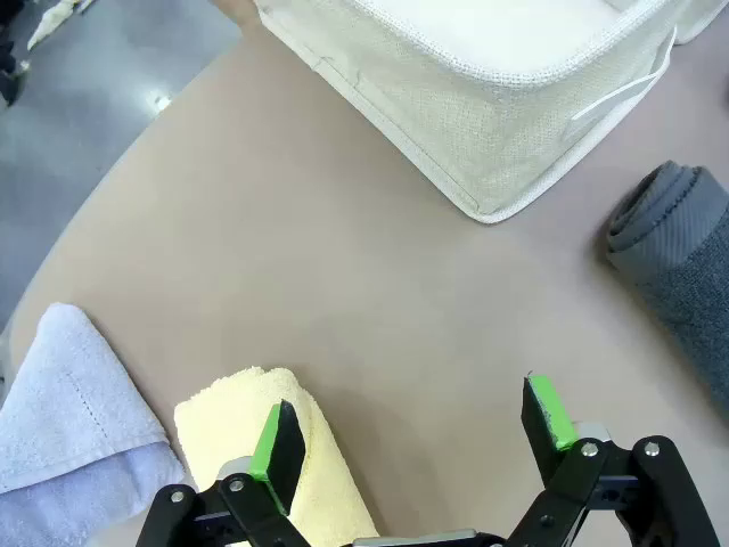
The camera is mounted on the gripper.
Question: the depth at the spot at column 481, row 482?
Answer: 8.9 in.

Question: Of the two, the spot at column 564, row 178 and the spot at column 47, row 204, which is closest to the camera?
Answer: The spot at column 564, row 178.

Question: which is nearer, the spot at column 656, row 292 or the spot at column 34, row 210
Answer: The spot at column 656, row 292.

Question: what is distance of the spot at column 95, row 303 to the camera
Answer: 10.2 in.

